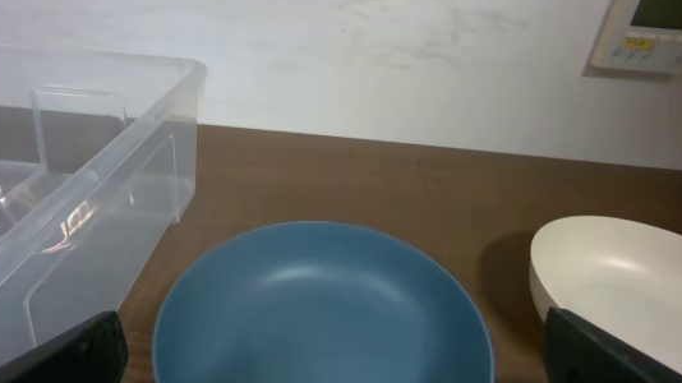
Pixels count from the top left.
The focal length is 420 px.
**Question:** For this image, determine the depth of the blue bowl located at (x=322, y=324). Roughly is fine.
**Answer:** 12 in.

**Question:** Roughly how far is the spot at (x=588, y=38) from the spot at (x=4, y=124) in the actual scene? Roughly is fine.
**Answer:** 28 in.

**Question:** What distance is there between the blue bowl located at (x=322, y=324) and the wall thermostat located at (x=668, y=18)? Roughly is fine.
**Answer:** 23 in.

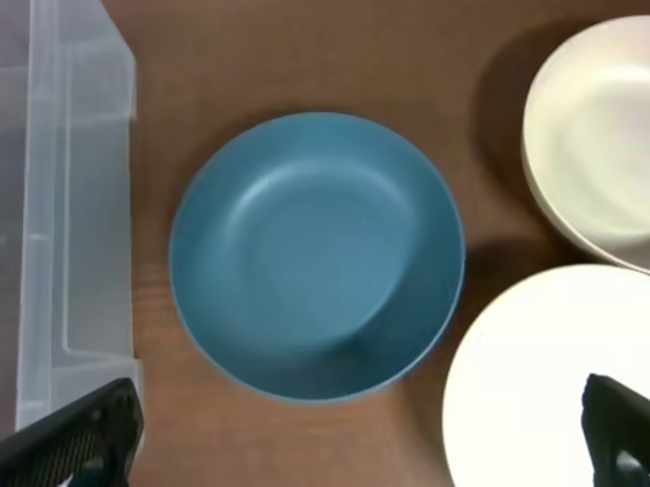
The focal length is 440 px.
**Question:** For this image, determine the depth of the spot at (x=512, y=137). Roughly is fine.
**Answer:** 14 in.

**Question:** Roughly how far is the cream bowl located at (x=646, y=135) from the white plate located at (x=526, y=376) in the actual scene? Roughly is fine.
**Answer:** 9 in.

**Question:** What distance is there between the spot at (x=49, y=221) and the blue plate located at (x=316, y=257)? Roughly is fine.
**Answer:** 7 in.

